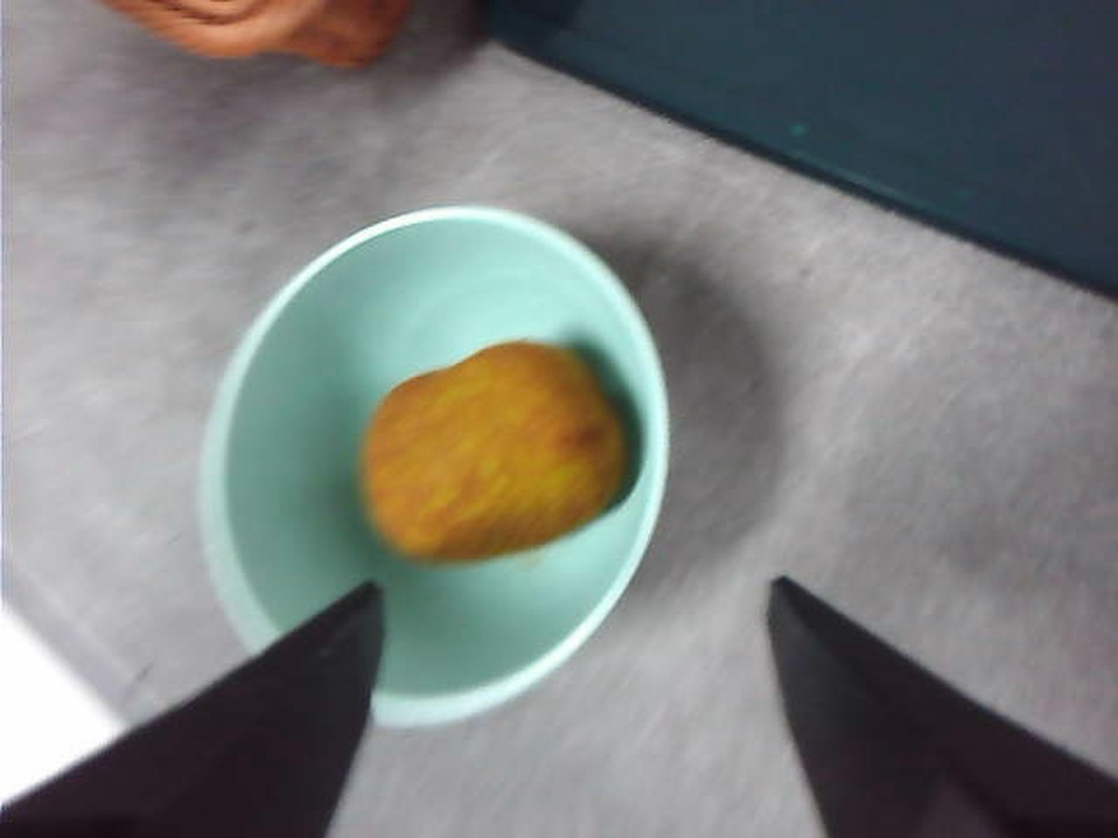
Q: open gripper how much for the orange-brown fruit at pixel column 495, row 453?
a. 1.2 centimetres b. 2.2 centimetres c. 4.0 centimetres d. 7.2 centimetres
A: d. 7.2 centimetres
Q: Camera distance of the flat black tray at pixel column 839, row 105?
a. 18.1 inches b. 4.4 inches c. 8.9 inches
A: c. 8.9 inches
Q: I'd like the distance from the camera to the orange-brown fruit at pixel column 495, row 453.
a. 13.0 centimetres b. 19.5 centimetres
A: b. 19.5 centimetres
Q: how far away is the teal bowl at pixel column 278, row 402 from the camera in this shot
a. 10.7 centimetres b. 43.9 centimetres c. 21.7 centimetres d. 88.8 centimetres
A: c. 21.7 centimetres
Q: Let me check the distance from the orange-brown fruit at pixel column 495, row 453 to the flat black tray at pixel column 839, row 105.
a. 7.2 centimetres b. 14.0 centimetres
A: b. 14.0 centimetres
